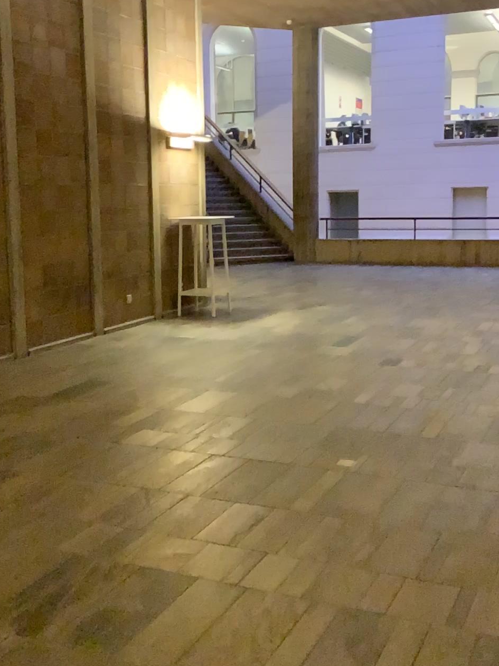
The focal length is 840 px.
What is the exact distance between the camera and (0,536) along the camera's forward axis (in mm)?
3617

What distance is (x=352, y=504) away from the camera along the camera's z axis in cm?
391

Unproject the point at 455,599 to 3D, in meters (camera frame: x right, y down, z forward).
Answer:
(0.73, 0.94, 3.03)

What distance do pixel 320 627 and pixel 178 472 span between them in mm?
1652

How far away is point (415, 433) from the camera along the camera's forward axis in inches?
193

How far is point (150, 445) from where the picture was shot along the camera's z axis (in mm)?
4835

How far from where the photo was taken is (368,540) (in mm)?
3529

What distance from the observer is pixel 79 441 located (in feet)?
16.1

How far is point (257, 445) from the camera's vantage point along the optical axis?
480 centimetres

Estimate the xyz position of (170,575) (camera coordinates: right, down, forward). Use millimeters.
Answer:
(-299, 918, 3240)

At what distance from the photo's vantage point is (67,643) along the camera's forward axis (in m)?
2.77

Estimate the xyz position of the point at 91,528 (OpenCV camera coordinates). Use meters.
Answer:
(-0.68, 0.84, 3.69)

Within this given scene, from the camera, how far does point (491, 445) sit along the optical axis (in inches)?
183
